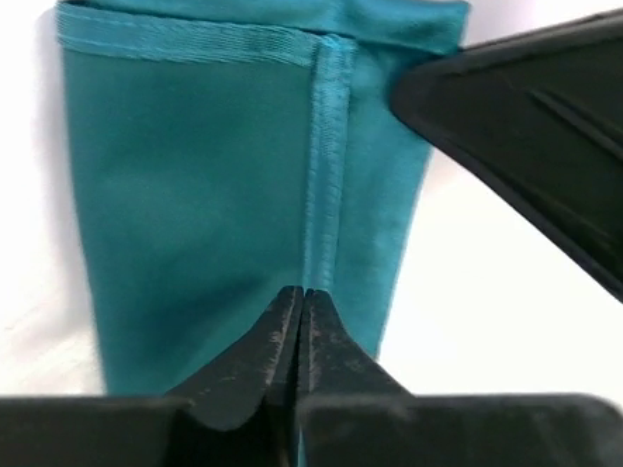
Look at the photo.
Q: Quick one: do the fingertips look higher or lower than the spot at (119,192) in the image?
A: lower
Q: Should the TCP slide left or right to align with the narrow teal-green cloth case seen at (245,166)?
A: left
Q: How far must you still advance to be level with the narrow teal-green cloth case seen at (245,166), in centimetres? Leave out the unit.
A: 2.4
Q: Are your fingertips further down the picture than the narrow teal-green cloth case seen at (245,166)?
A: yes
